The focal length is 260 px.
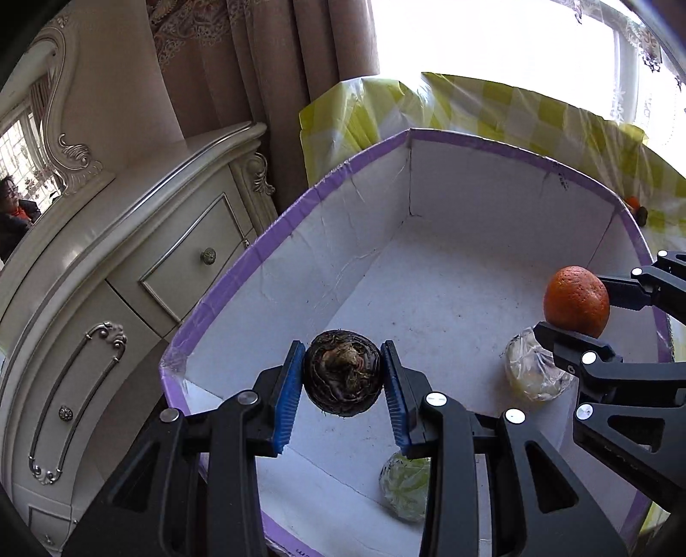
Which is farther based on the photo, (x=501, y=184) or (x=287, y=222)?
(x=501, y=184)

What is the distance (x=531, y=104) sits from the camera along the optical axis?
1.012 ft

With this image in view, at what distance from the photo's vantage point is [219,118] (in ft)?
1.617

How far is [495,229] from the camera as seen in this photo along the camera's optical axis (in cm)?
26.8

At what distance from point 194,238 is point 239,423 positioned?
0.385m

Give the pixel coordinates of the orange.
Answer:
(576, 306)

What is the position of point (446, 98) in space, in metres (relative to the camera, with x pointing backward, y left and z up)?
(-0.366, -0.183, 0.336)

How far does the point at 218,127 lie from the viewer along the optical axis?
0.521 meters

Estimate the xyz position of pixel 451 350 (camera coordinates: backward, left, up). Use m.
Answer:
(-0.206, -0.090, -0.055)

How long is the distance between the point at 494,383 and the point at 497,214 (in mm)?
184

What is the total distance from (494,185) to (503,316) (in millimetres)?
138

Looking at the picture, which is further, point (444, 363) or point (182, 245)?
point (182, 245)

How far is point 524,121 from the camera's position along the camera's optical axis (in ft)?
1.107

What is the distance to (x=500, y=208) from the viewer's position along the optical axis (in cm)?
24.8

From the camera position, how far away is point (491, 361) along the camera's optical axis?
0.192m

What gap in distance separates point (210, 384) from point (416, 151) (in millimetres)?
282

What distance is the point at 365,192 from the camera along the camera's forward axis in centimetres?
22.6

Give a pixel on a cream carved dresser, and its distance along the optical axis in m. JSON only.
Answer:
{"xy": [127, 257], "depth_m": 0.259}

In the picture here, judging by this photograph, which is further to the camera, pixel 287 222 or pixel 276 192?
pixel 276 192
